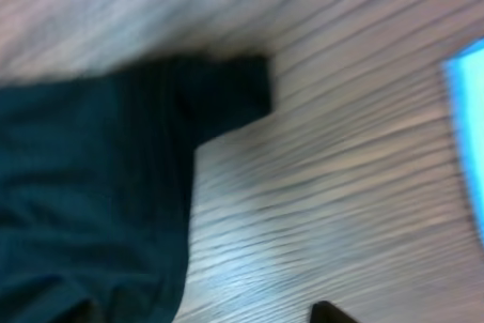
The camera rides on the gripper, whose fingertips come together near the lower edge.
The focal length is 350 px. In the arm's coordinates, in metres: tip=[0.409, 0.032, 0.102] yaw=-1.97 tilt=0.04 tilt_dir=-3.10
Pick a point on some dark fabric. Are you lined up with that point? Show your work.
Dark fabric: at (30, 178)
Going straight down, the gripper lands at: (202, 167)
Gap right in the image: about -0.096 m
Gap up in the image: about -0.006 m
Image right, in the arm's axes = (cos(yaw), sin(yaw)) = (cos(-1.97), sin(-1.97)) = (-0.389, -0.921)
Image up, in the arm's axes = (-sin(yaw), cos(yaw)) = (0.921, -0.389)
Move = gap right * image right + gap up * image up = -0.096 * (-0.389, -0.921) + (-0.006) * (0.921, -0.389) = (0.032, 0.091) m
Goal = tip + move = (0.409, 0.032) + (0.032, 0.091) = (0.441, 0.123) m
Distance to move = sqrt(0.032^2 + 0.091^2) = 0.096 m
Lined up (within 0.02 m)? 0.096 >= 0.02, so no
